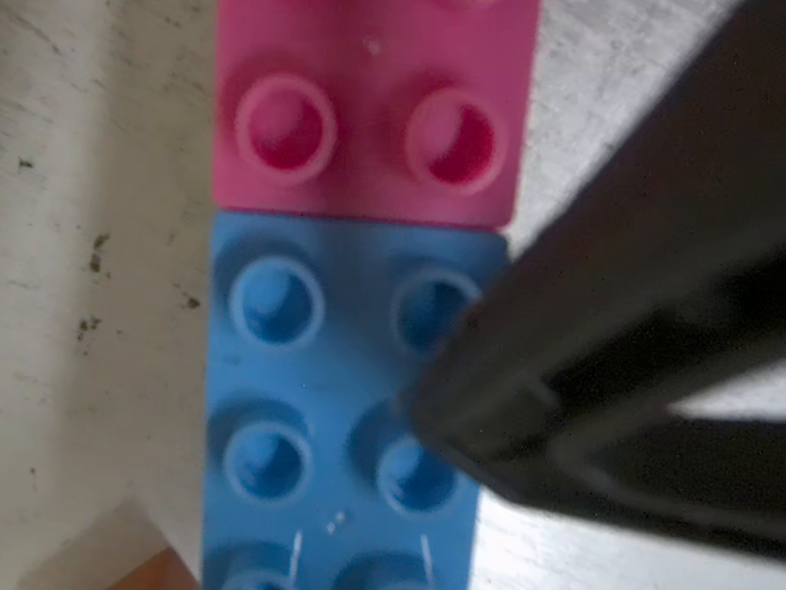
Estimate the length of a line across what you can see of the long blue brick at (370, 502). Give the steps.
True size ≈ 3.2 cm
Edges: (205, 490), (475, 511)
Size in the image = √((475 - 205)² + (511 - 490)²) = 271 px
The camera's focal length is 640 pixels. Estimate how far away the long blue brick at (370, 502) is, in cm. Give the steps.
Distance = focal length · true size / size in the image = 640 · 3.2 / 271 = 7.6 cm
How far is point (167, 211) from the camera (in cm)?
12.4
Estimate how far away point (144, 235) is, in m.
0.125
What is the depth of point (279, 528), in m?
0.077
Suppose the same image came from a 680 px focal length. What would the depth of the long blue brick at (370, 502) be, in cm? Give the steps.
Distance = focal length · true size / size in the image = 680 · 3.2 / 271 = 8.0 cm
